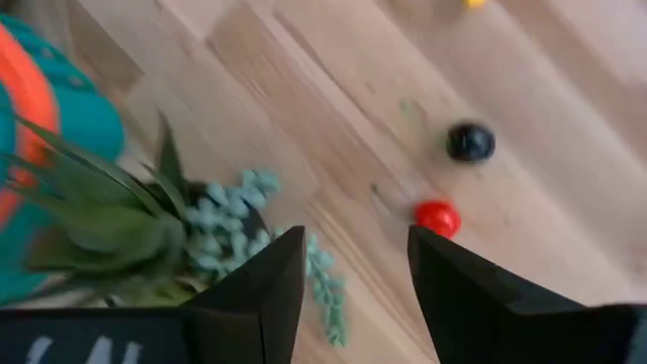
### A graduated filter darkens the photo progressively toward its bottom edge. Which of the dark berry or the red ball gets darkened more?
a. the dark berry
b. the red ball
b.

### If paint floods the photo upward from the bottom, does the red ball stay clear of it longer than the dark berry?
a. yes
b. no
b.

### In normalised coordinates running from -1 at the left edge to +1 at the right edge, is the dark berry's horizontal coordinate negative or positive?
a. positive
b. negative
a.

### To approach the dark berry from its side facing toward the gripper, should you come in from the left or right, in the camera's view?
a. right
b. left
b.

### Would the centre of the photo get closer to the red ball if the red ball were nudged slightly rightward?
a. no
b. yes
a.

